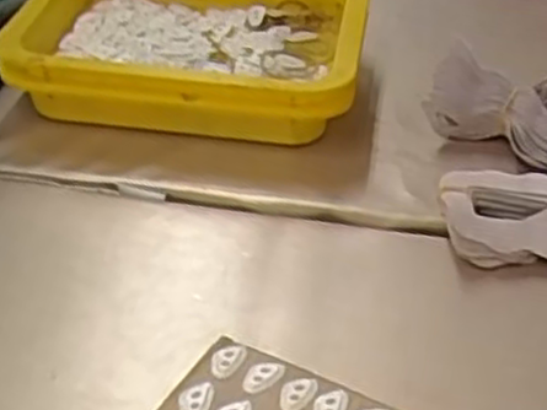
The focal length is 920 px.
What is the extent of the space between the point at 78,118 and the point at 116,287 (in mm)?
173

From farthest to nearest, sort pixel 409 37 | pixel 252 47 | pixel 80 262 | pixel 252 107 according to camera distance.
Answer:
pixel 409 37, pixel 252 47, pixel 252 107, pixel 80 262

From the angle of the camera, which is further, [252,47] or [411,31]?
[411,31]

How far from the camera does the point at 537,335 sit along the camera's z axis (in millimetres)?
520

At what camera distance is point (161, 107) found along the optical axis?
647 millimetres

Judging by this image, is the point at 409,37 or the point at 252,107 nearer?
the point at 252,107

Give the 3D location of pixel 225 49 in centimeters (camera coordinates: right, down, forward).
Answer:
(-3.8, -12.3, 72.8)

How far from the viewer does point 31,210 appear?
60.7 cm

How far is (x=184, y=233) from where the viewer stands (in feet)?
1.931

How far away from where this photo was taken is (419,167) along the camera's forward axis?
25.26 inches

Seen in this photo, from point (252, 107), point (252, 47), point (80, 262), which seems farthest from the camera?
point (252, 47)

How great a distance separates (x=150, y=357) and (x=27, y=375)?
2.56 inches

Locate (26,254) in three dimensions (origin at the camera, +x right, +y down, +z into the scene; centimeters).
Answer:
(-15.1, 3.0, 57.2)

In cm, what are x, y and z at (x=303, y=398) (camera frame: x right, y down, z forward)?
(1.5, 10.1, 47.9)

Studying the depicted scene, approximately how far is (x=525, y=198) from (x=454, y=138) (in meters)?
0.091

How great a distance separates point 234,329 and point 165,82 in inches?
7.59

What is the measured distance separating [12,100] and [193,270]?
0.674ft

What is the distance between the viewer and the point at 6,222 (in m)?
0.594

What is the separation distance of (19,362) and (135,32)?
1.060 ft

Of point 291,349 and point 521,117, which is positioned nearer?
point 291,349

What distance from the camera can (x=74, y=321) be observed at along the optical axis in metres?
0.529

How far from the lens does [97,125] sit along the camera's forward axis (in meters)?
0.674

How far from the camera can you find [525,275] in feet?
1.844
